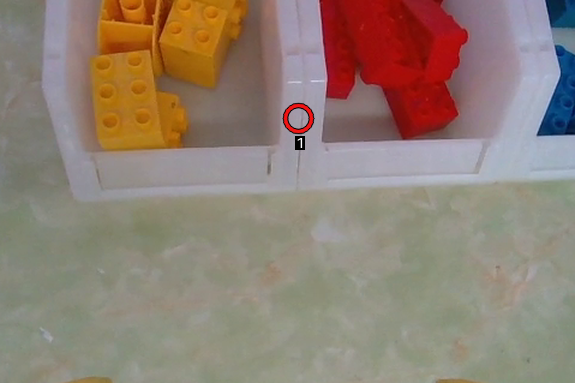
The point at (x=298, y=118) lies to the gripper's right.
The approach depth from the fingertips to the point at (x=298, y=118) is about 16.4cm.
